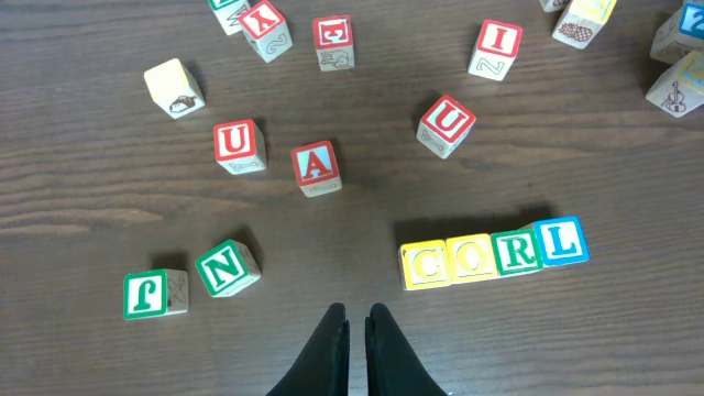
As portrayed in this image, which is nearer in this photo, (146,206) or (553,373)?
(553,373)

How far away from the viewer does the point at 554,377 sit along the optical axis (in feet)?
0.79

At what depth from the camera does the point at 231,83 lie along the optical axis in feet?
1.03

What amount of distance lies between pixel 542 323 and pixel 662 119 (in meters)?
0.19

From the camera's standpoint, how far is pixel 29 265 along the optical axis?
27.9cm

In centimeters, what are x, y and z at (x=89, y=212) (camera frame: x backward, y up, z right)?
(-28.8, -1.1, -21.5)

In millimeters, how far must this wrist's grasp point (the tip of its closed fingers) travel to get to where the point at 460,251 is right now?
157

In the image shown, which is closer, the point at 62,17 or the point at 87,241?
the point at 87,241

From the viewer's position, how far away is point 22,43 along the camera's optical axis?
338 mm

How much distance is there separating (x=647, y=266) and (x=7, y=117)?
0.54 meters

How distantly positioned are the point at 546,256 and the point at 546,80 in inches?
6.15

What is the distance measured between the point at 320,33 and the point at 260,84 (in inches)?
2.71

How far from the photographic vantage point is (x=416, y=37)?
1.033ft

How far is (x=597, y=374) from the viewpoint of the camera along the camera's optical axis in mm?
239

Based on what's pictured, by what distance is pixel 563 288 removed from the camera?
0.26 meters

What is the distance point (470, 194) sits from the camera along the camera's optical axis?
276 mm

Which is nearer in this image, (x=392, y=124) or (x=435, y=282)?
(x=435, y=282)

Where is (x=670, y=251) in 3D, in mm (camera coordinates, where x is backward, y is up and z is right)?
(-257, -38, 230)

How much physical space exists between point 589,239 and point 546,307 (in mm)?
61

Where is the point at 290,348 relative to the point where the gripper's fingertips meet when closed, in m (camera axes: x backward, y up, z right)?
(-0.159, -0.072, -0.044)

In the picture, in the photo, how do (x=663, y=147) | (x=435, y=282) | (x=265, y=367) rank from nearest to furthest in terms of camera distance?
(x=435, y=282) < (x=265, y=367) < (x=663, y=147)

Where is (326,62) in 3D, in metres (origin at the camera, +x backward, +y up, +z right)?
(-0.298, 0.114, -0.023)

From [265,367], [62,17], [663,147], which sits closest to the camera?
[265,367]

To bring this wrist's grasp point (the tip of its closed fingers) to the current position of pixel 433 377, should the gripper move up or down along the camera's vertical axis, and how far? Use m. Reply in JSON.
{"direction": "down", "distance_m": 0.089}

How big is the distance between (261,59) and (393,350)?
30.6 centimetres

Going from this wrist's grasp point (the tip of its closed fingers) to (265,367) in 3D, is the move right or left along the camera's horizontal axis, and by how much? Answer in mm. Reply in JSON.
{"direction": "left", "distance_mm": 62}

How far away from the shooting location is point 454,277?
0.758 ft
